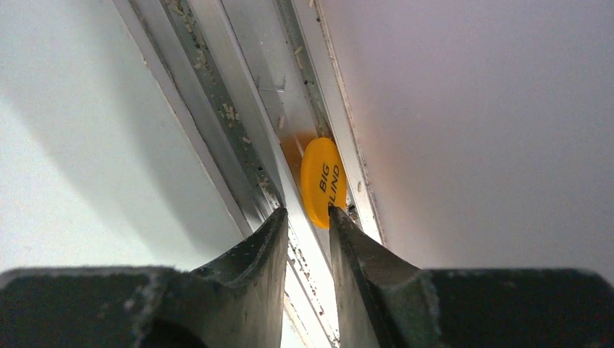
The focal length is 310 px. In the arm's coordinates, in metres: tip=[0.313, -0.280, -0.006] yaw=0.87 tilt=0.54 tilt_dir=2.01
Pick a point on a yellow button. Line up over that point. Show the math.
Yellow button: pixel (323, 173)
Going straight down, the gripper lands at: (307, 208)
Offset right in the image ≈ 0.013 m
Offset up in the image ≈ 0.011 m
Image right, in the arm's axes = (cos(yaw), sin(yaw)) = (cos(0.87), sin(0.87)) = (0.645, 0.764)
Image up, in the arm's axes = (-sin(yaw), cos(yaw)) = (-0.764, 0.645)
Move = offset right × image right + offset up × image up = 0.013 × (0.645, 0.764) + 0.011 × (-0.764, 0.645) = (0.000, 0.017) m
Goal = tip + move = (0.313, -0.280) + (0.000, 0.017) = (0.313, -0.263) m
Length of the move = √(0.000² + 0.017²) = 0.017 m
Already lined up (within 0.02 m)? 0.017 < 0.02, so yes
